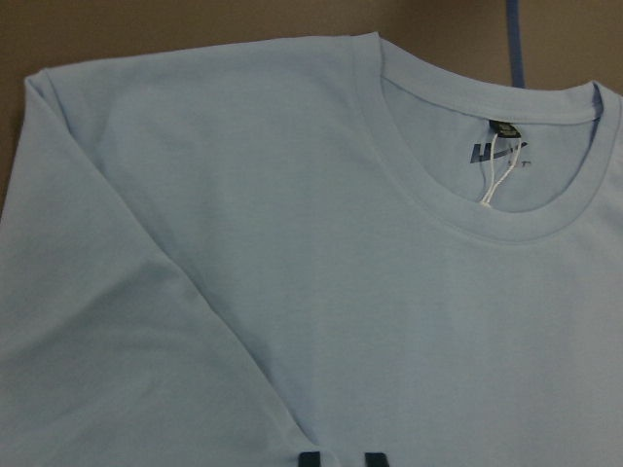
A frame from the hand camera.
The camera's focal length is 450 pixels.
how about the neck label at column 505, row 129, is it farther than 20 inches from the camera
No
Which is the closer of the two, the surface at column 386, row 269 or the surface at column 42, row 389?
The surface at column 42, row 389
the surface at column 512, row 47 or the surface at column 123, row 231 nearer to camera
The surface at column 123, row 231
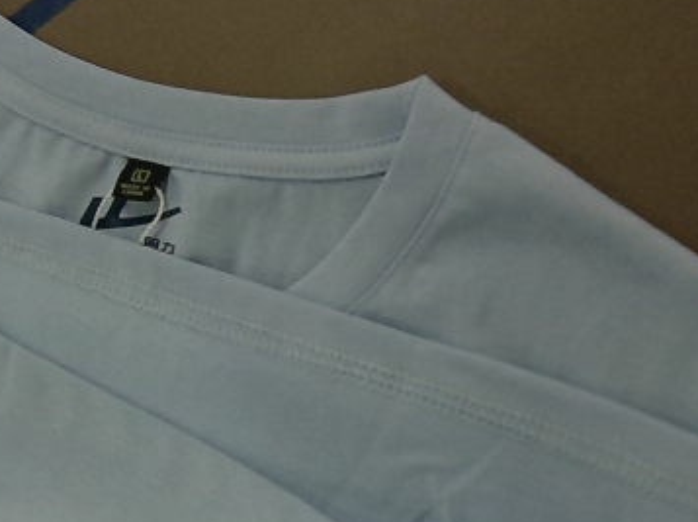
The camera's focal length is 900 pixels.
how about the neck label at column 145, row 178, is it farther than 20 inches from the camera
No
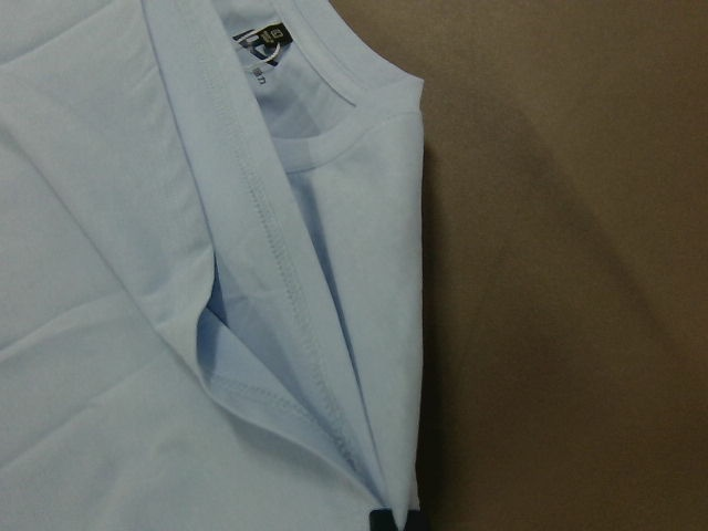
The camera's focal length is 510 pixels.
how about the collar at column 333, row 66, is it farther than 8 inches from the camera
Yes
